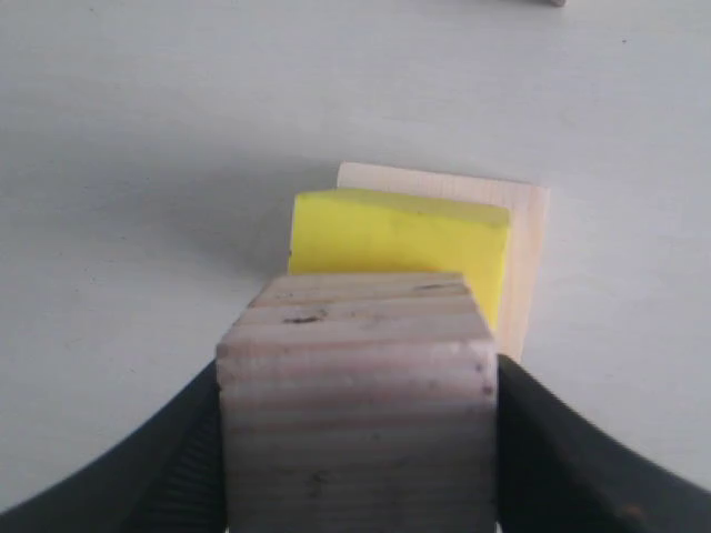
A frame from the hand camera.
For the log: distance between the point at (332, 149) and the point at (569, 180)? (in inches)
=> 4.8 in
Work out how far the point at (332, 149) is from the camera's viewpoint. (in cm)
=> 29.6 cm
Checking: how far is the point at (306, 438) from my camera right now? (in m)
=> 0.084 m
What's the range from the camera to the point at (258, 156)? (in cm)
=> 30.9 cm
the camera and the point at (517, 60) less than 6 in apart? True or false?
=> false
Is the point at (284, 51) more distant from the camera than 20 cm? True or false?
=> true
